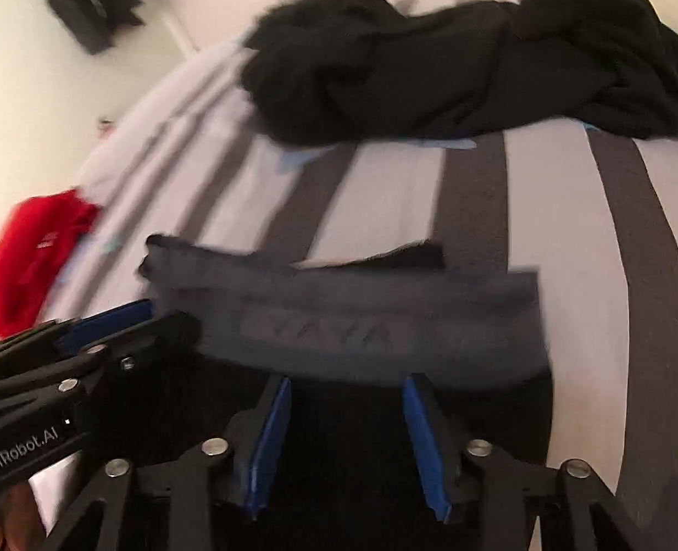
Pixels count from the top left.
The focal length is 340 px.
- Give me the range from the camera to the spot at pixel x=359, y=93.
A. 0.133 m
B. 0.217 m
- B.
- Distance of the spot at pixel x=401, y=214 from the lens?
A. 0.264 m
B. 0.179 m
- B.
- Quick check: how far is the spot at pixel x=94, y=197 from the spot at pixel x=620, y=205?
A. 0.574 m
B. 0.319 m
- A.
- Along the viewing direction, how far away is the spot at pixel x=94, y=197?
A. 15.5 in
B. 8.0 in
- A.
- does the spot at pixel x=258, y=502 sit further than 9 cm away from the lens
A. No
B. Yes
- A.
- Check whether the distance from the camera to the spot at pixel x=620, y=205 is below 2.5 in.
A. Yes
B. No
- B.
